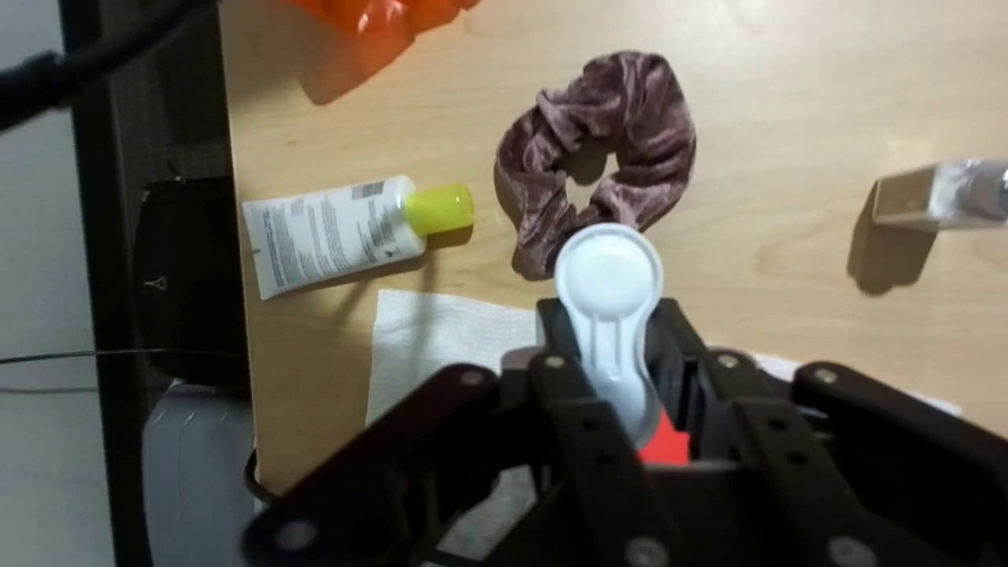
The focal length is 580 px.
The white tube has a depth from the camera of 29.0 centimetres.
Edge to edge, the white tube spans 4.3 centimetres.
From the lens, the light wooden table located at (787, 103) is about 27.3 centimetres away.
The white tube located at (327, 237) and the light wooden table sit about 23.2 centimetres from each other.
